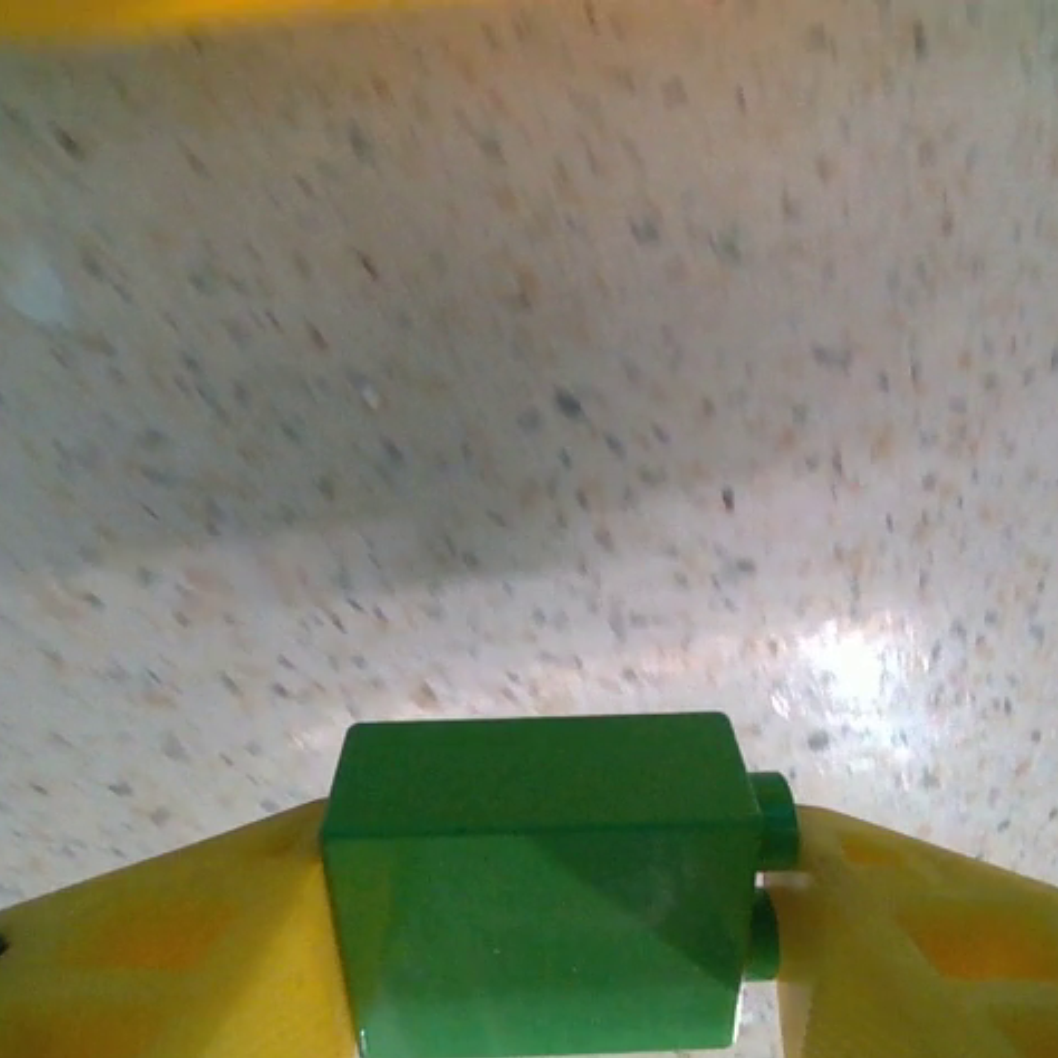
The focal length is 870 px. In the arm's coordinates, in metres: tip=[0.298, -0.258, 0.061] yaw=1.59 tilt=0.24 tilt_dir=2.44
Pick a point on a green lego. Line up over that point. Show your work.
Green lego: at (543, 891)
Spot straight below the gripper: (567, 853)
Offset right in the image ≈ -0.004 m
Offset up in the image ≈ 0.007 m, after correcting for the viewing angle (in raw pixels, the point is below the landing spot)
Image right, in the arm's axes = (cos(yaw), sin(yaw)) = (cos(1.59), sin(1.59)) = (-0.019, 1.000)
Image up, in the arm's axes = (-sin(yaw), cos(yaw)) = (-1.000, -0.019)
Move = offset right * image right + offset up * image up = -0.004 * (-0.019, 1.000) + 0.007 * (-1.000, -0.019) = (-0.007, -0.004) m
New position = tip + move = (0.298, -0.258) + (-0.007, -0.004) = (0.291, -0.262) m
Distance to move = sqrt((-0.007)^2 + (-0.004)^2) = 0.008 m
Lined up already (within 0.02 m)? 0.008 < 0.02, so yes
